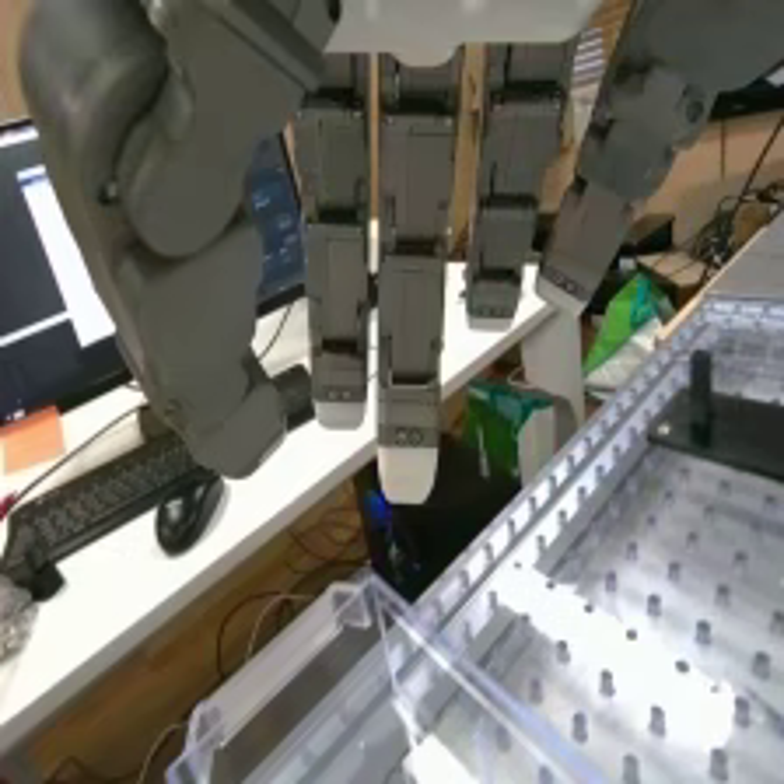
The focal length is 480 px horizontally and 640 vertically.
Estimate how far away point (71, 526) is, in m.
0.61
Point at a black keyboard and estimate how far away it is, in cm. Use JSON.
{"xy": [61, 519], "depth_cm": 62.9}
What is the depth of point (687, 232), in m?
2.13
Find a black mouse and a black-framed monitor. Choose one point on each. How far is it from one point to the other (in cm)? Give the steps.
Black mouse: at (187, 512), depth ≈ 54.3 cm
Black-framed monitor: at (57, 348), depth ≈ 73.3 cm
Gap in the image plane ≈ 32.4 cm
Depth gap = 73.3 - 54.3 = 19.0 cm
Straight-line distance = √(gap in the image plane² + depth gap²) = √(32.4² + 19.0²) = 37.6 cm
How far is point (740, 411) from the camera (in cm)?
36.3
